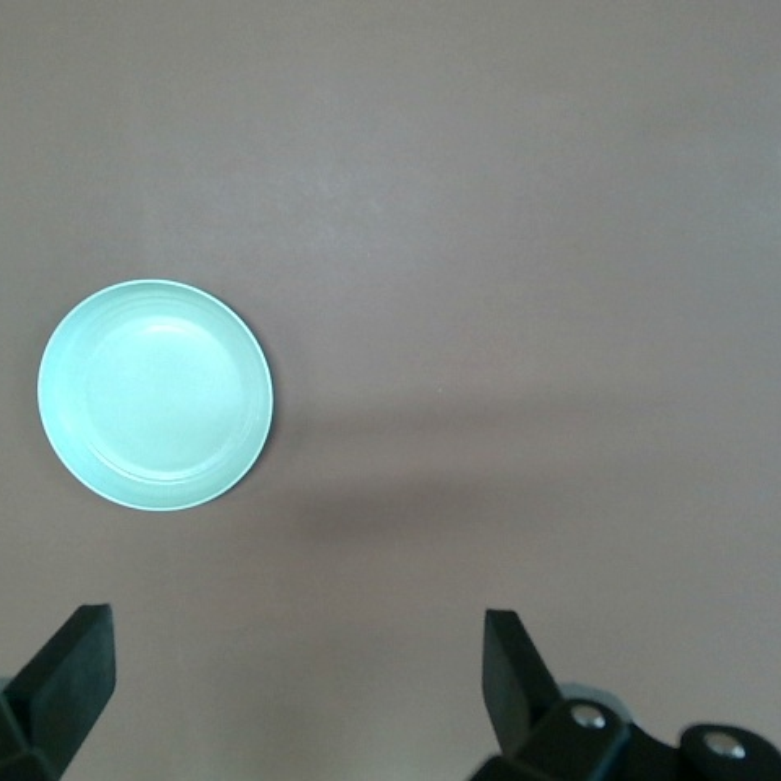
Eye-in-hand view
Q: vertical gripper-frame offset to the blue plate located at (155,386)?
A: 0.8 inches up.
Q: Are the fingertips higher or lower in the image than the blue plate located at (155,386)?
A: Lower.
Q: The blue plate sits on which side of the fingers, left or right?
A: Left.
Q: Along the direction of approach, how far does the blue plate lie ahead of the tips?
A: 15.4 inches.
